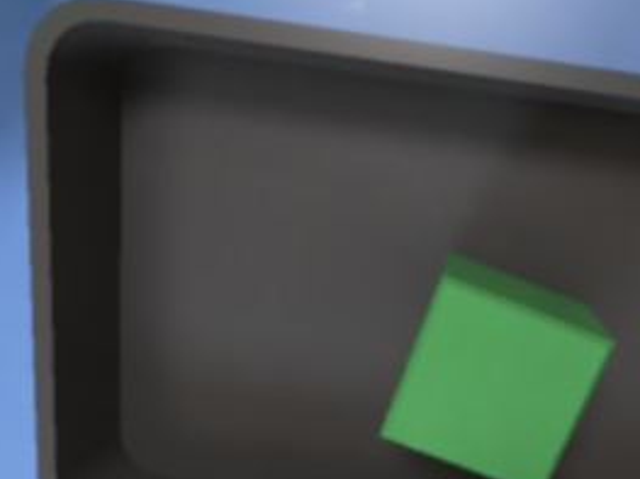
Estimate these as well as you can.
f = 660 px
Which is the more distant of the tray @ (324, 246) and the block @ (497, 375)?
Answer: The tray
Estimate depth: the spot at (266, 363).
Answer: Roughly 21.9cm
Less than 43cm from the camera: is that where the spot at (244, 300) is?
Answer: Yep
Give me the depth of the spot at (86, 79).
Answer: Roughly 19.9cm
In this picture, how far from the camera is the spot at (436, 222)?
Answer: Roughly 20.1cm
